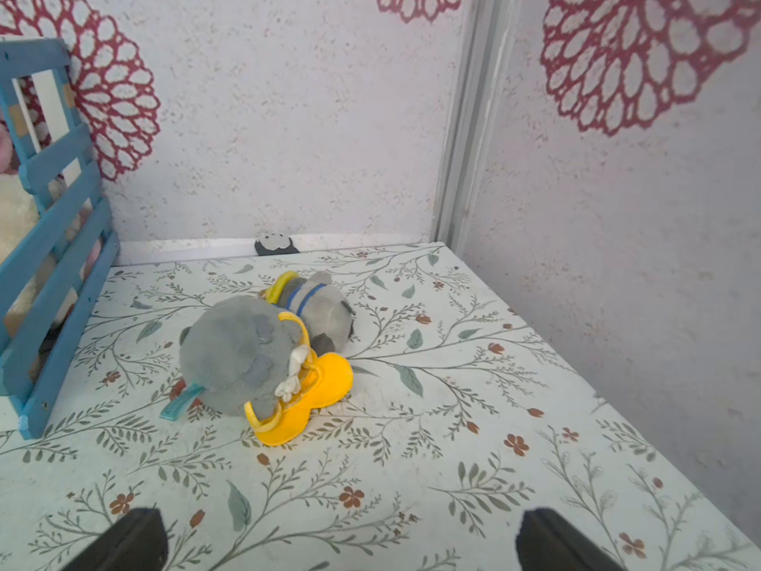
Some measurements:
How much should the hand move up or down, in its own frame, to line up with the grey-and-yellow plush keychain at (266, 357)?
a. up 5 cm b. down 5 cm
b
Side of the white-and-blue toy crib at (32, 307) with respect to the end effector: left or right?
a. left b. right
a
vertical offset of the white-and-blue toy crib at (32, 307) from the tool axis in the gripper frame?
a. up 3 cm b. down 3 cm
b
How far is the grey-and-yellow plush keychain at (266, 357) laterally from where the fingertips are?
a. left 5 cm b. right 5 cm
a
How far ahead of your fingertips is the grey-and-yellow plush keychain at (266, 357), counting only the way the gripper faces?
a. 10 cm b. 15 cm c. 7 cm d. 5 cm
b
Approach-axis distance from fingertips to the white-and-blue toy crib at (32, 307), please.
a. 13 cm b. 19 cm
b
